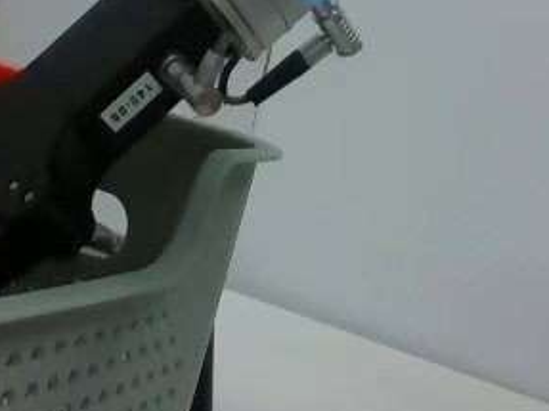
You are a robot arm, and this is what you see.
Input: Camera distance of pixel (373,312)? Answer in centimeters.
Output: About 95.8cm
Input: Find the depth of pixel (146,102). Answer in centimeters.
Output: About 39.4cm
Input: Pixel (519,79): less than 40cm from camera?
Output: No
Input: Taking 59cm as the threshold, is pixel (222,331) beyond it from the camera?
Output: Yes
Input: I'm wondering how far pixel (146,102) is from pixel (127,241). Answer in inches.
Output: About 2.9in
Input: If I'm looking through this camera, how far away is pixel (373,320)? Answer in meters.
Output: About 0.958m
